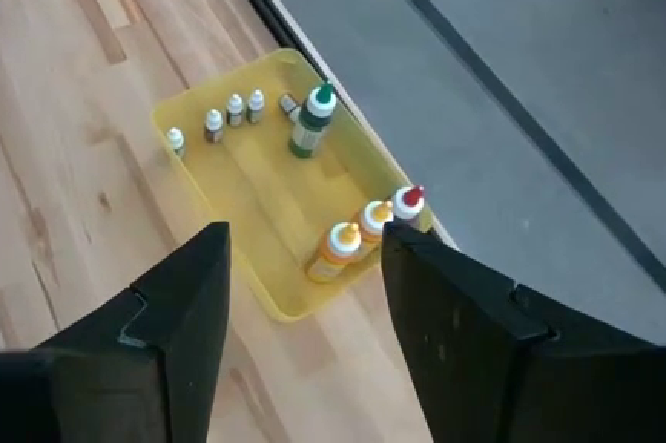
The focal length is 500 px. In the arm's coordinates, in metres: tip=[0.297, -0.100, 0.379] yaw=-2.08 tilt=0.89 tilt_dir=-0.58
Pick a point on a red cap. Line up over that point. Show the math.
Red cap: at (413, 196)
Spot straight below the gripper: (240, 401)
Error right in the picture ≈ 0.147 m
Error up in the picture ≈ 0.163 m
Picture right, in the arm's axes = (cos(yaw), sin(yaw)) = (cos(-2.08), sin(-2.08)) = (-0.487, -0.873)
Picture up, in the arm's axes = (-sin(yaw), cos(yaw)) = (0.873, -0.487)
Move = error right × picture right + error up × picture up = 0.147 × (-0.487, -0.873) + 0.163 × (0.873, -0.487) = (0.071, -0.208) m
Target = tip + move = (0.297, -0.100) + (0.071, -0.208) = (0.368, -0.308) m
Length of the move = √(0.071² + (-0.208)²) = 0.220 m
Lined up already (within 0.02 m)? 0.220 ≥ 0.02, so no
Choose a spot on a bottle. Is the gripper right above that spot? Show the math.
Bottle: at (321, 103)
Spot straight below the gripper: (240, 401)
Error right in the picture ≈ 0.067 m
Error up in the picture ≈ 0.262 m
Picture right, in the arm's axes = (cos(yaw), sin(yaw)) = (cos(-2.08), sin(-2.08)) = (-0.487, -0.873)
Picture up, in the arm's axes = (-sin(yaw), cos(yaw)) = (0.873, -0.487)
Move = error right × picture right + error up × picture up = 0.067 × (-0.487, -0.873) + 0.262 × (0.873, -0.487) = (0.196, -0.186) m
Target = tip + move = (0.297, -0.100) + (0.196, -0.186) = (0.493, -0.286) m
Length of the move = √(0.196² + (-0.186)²) = 0.270 m
Lined up (within 0.02 m)? 0.270 ≥ 0.02, so no
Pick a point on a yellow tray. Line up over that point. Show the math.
Yellow tray: at (283, 196)
Spot straight below the gripper: (240, 401)
Error right in the picture ≈ 0.040 m
Error up in the picture ≈ 0.206 m
Picture right, in the arm's axes = (cos(yaw), sin(yaw)) = (cos(-2.08), sin(-2.08)) = (-0.487, -0.873)
Picture up, in the arm's axes = (-sin(yaw), cos(yaw)) = (0.873, -0.487)
Move = error right × picture right + error up × picture up = 0.040 × (-0.487, -0.873) + 0.206 × (0.873, -0.487) = (0.160, -0.135) m
Target = tip + move = (0.297, -0.100) + (0.160, -0.135) = (0.457, -0.235) m
Length of the move = √(0.160² + (-0.135)²) = 0.209 m
Lined up already (within 0.02 m)? 0.209 ≥ 0.02, so no
